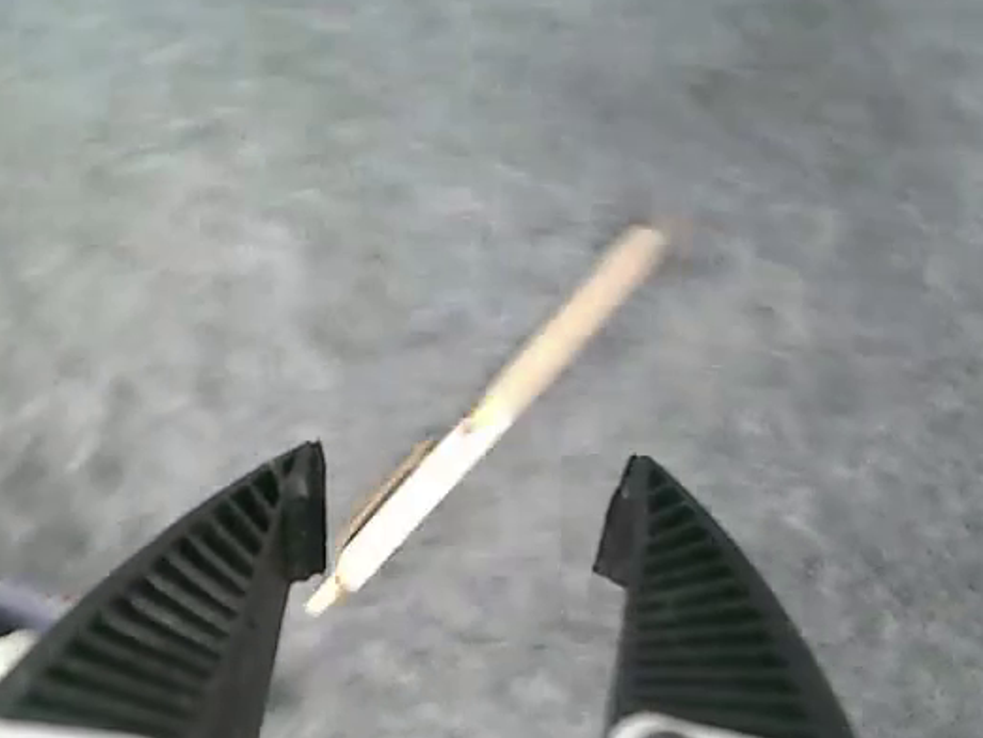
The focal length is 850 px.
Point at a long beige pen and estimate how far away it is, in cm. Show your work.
Pixel: (505, 392)
Edges: (305, 608), (660, 228)
Apparent size = √((660 − 305)² + (608 − 228)²) = 520 px
Actual size ≈ 14.6 cm
Depth = focal length × actual size ÷ apparent size = 850 × 14.6 ÷ 520 = 23.9 cm
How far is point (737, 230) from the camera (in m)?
0.225
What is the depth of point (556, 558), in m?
0.234
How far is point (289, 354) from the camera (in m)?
0.245
